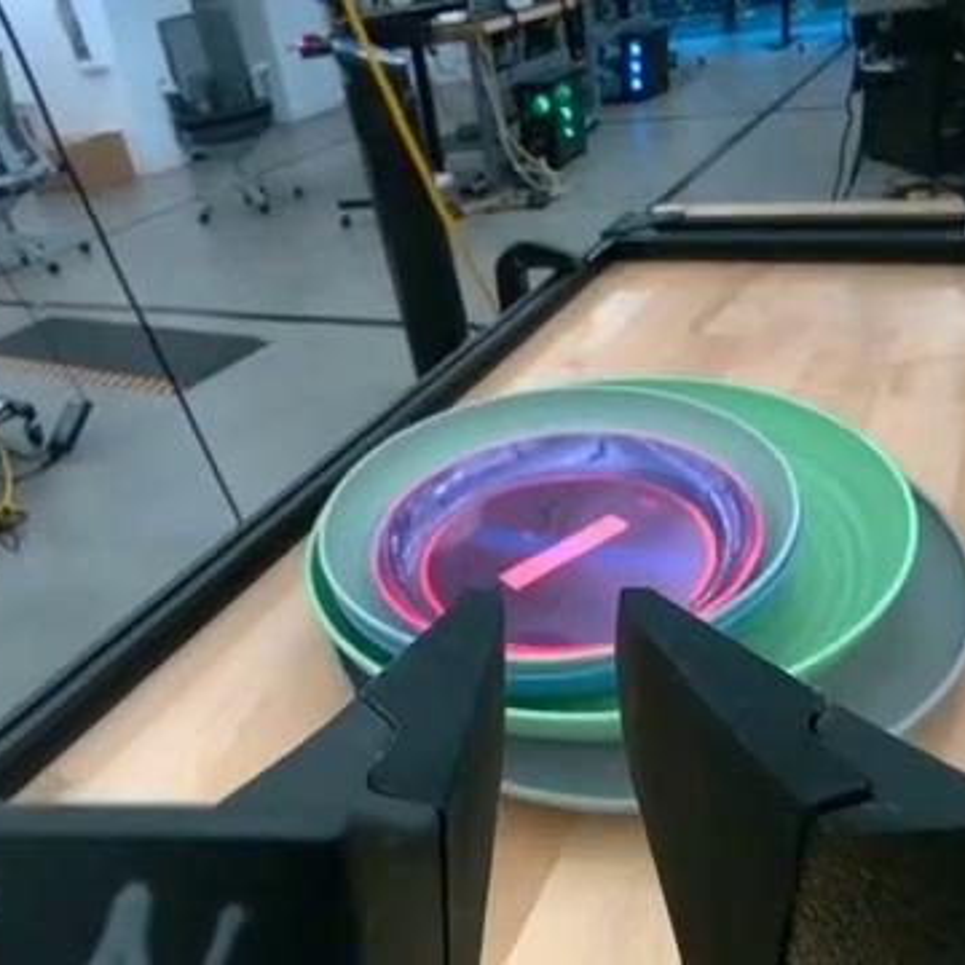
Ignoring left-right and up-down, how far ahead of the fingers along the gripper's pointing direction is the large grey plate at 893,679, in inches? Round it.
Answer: About 6 in.
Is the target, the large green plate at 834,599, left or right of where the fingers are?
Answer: Right.
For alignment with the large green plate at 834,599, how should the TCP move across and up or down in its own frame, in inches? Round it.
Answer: Right by 5 in / down by 3 in.
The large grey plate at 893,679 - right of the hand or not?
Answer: Yep.
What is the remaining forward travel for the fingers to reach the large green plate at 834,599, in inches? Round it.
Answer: About 7 in.
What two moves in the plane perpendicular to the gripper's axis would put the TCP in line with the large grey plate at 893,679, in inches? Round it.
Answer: Right by 5 in / down by 4 in.
